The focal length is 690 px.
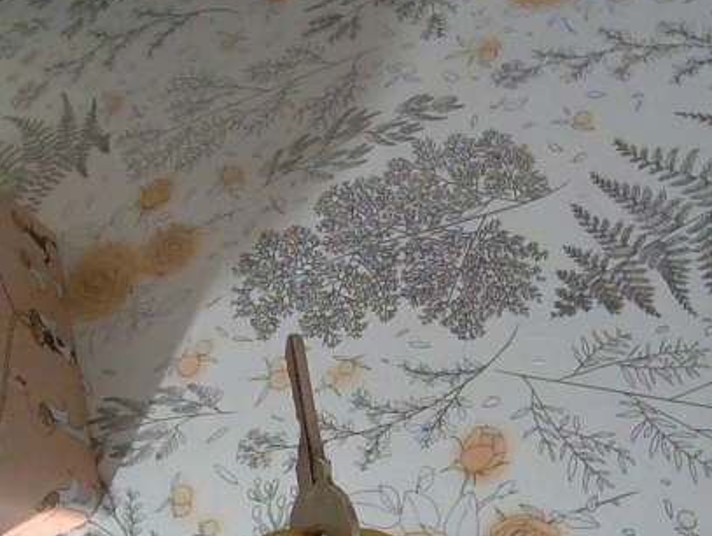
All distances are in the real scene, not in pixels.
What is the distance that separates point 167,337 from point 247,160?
10.5 cm

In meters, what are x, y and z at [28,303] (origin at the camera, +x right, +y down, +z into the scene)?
(-0.153, 0.017, 0.309)

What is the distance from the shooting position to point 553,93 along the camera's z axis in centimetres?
33.9

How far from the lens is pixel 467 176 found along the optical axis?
0.329m

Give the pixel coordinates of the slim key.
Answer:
(305, 417)

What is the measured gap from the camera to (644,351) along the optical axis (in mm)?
271

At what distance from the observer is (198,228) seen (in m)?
0.354

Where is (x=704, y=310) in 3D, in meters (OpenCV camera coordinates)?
(0.136, 0.017, 0.273)

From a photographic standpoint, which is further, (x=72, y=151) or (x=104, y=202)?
(x=72, y=151)

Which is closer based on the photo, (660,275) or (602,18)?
(660,275)

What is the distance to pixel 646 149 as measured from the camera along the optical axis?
1.025 feet

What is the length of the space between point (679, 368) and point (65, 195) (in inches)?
12.89

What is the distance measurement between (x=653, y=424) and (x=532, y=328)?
0.058 m

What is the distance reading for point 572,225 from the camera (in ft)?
0.998

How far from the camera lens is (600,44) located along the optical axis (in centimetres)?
34.5

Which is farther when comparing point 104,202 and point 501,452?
point 104,202

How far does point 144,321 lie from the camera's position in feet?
1.101

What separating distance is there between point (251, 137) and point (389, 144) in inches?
3.09
